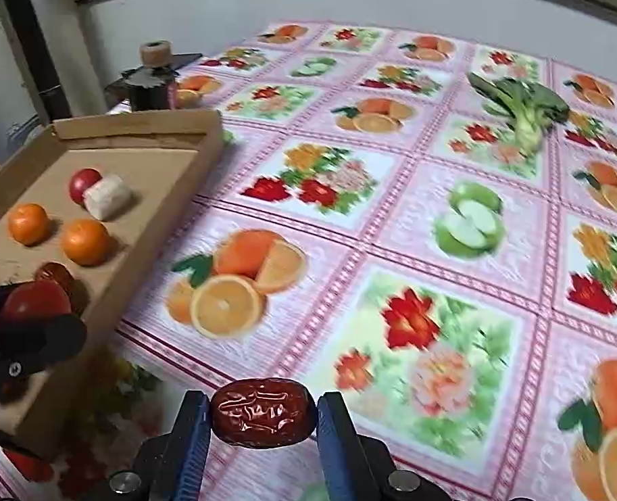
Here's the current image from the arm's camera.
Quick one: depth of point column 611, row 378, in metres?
0.183 metres
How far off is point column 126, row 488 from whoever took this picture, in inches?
2.6 inches
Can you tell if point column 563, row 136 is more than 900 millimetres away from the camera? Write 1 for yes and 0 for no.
0
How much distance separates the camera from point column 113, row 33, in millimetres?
1723 millimetres
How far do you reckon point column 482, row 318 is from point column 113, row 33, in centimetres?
215.9 centimetres
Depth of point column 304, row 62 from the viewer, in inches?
21.6 inches
